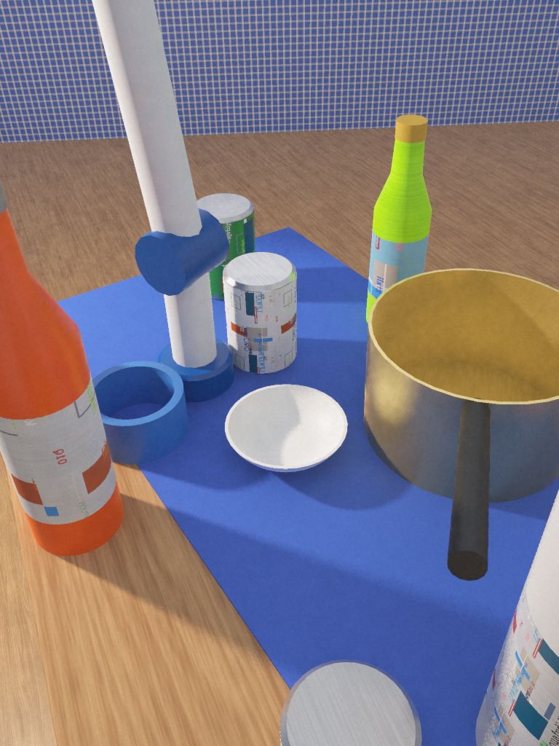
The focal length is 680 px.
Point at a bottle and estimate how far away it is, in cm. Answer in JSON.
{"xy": [401, 213], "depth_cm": 68.9}
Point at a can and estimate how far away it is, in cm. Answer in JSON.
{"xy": [260, 312], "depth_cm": 67.0}
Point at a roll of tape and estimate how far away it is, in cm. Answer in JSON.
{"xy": [148, 430], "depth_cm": 60.5}
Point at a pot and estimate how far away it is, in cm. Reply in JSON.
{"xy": [470, 358], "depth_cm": 72.2}
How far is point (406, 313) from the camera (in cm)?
67.4
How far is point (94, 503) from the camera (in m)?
0.531
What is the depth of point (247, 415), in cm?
65.1
